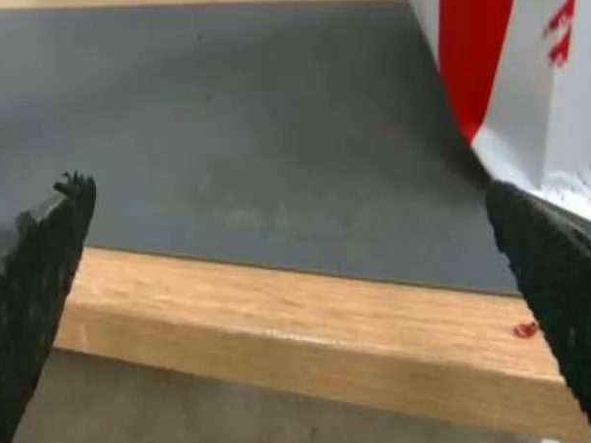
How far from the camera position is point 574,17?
0.667 feet

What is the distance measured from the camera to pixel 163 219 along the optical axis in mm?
251

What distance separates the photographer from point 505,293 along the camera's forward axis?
21.1 cm

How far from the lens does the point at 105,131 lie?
0.327 m

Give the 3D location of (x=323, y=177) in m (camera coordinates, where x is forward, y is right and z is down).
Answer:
(0.277, 0.016, -0.020)

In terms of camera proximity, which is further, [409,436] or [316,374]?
[409,436]

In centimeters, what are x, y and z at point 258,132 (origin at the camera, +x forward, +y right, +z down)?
(31.8, -2.6, -4.6)

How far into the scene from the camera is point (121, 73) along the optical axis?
1.339 ft

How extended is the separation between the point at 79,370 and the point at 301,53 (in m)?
1.086

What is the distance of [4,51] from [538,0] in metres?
0.500

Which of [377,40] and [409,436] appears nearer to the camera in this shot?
[377,40]

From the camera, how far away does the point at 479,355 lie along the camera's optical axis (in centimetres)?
19.5

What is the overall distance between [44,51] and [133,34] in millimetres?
93

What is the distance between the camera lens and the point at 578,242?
97mm

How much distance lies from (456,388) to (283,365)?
0.070 metres

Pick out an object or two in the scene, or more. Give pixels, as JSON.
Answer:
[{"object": "tiny red scrap", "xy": [526, 327]}]

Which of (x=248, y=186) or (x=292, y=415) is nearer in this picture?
(x=248, y=186)

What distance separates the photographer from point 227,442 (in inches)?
42.85
